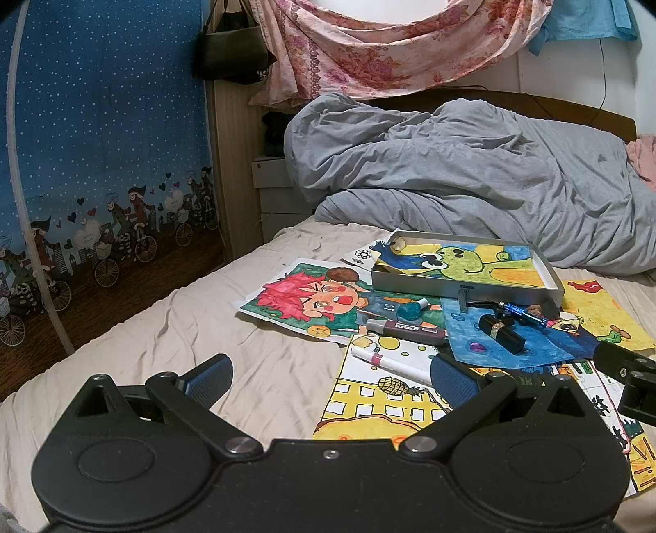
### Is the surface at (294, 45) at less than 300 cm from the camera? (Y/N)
Y

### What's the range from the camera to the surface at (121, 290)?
81.1 cm

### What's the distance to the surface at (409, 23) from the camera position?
96.7 cm

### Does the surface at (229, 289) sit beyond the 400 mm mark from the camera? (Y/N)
Y

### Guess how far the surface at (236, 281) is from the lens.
57.7 cm

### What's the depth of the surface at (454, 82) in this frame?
119.1 cm

